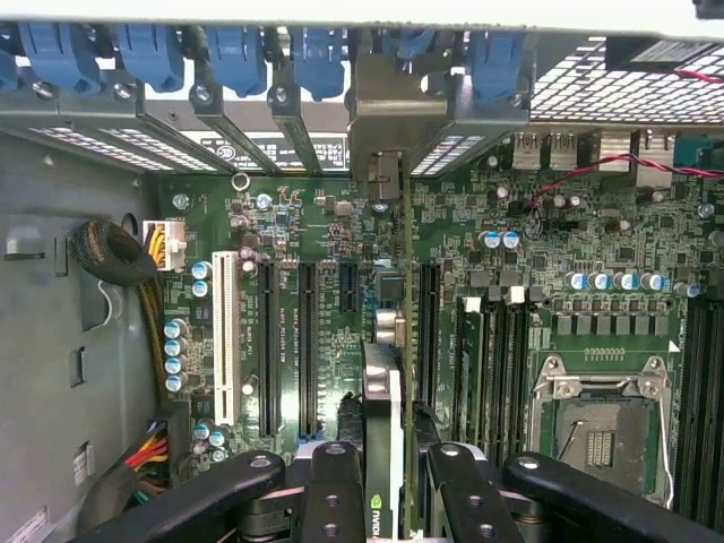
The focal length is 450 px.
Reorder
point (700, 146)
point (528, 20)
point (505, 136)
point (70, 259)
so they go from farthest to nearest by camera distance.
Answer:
point (700, 146) > point (70, 259) > point (505, 136) > point (528, 20)

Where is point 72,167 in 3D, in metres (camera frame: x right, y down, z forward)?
(-0.107, -0.040, 0.163)

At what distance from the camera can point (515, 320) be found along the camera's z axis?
228mm

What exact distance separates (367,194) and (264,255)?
61mm

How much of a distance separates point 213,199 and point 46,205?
8.1 cm

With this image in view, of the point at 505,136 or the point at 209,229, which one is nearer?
the point at 505,136

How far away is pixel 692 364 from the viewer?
9.25 inches

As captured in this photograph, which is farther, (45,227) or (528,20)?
(45,227)

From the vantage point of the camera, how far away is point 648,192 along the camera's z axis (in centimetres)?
22.2

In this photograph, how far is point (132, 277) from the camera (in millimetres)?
171

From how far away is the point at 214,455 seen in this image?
9.08 inches

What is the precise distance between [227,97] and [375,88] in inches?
1.51

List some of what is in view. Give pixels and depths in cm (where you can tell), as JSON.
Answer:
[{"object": "CPU socket", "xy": [601, 424], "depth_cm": 23.6}, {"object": "gpu", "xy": [385, 408]}, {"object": "blue slot clips", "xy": [238, 57], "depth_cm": 10.1}, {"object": "green motherboard", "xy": [533, 284], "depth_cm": 23.1}]

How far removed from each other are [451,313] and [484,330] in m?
0.02

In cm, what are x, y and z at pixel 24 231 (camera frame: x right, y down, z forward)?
(-10.7, -1.4, 14.0)

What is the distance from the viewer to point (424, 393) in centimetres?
23.1

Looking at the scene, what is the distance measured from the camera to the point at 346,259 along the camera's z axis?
228mm

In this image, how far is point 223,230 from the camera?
22.5cm
